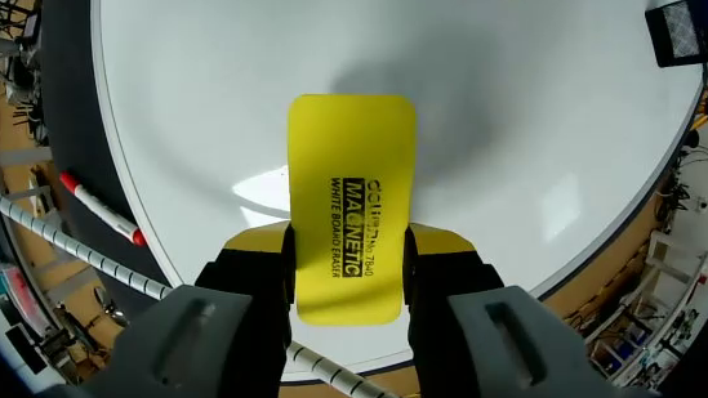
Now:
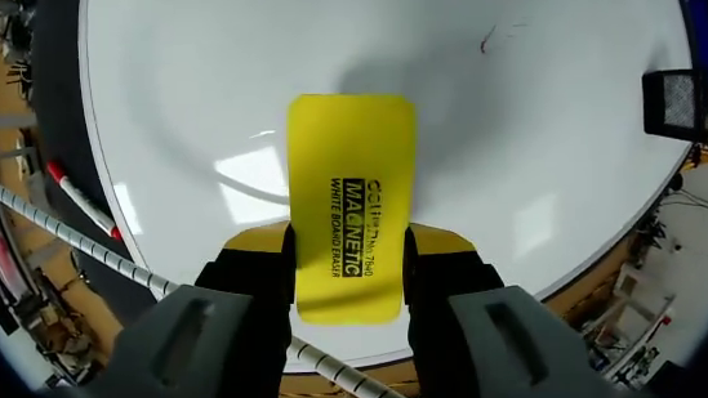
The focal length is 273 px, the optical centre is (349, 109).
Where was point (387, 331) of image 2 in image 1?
hidden
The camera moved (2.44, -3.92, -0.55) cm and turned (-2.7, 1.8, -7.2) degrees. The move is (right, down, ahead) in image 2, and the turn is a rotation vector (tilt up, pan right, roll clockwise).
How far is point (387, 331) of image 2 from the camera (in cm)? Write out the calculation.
Match in image 1: hidden, so can't triangulate
Estimated depth ≈ 17.3 cm
